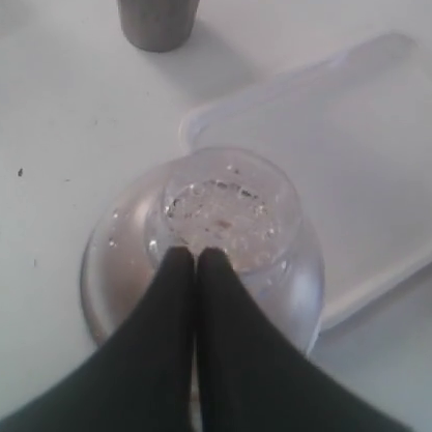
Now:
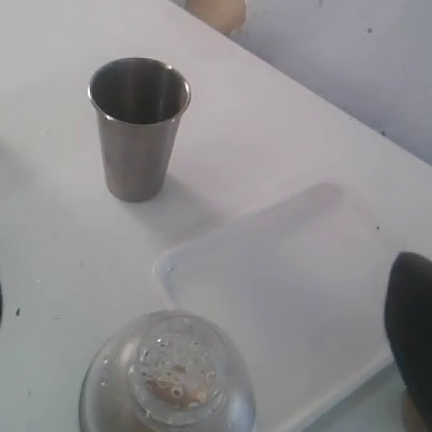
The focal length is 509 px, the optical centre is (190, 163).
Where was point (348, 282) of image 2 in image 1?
[412, 152]
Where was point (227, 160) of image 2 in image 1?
[270, 3]
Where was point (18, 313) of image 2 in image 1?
[20, 173]
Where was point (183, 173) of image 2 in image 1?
[216, 17]
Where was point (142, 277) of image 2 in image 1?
[165, 140]
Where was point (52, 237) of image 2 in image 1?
[58, 90]
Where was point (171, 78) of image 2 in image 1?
out of view
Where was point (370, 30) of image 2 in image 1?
out of view
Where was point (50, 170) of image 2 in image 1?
[53, 10]
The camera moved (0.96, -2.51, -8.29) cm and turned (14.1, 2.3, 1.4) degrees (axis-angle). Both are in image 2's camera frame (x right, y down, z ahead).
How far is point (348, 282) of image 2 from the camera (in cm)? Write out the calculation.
In image 1: (412, 152)
Lens distortion: small
With the camera's turn undone = (412, 152) rotated by (-14.1, -2.3, -1.4) degrees = (394, 273)
Parallax in x = 394 - 348 = 46 px
Pixels from centre = 394 - 190 = 204 px
Depth = (focal length · move right - pixels from centre · move ahead) / parallax = (509 · 0.96 - 204 · (-8.29)) / 46 = (488.64 - (-1691.16)) / 46 = 2179.8 / 46 = 47.4 cm
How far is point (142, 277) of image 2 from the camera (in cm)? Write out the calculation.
In image 1: (165, 140)
Lens distortion: small
With the camera's turn undone = (165, 140) rotated by (-14.1, -2.3, -1.4) degrees = (145, 268)
Parallax in y = 268 - 277 = -9 px, too small to triangulate
Depth by eye ≈ 46.3 cm
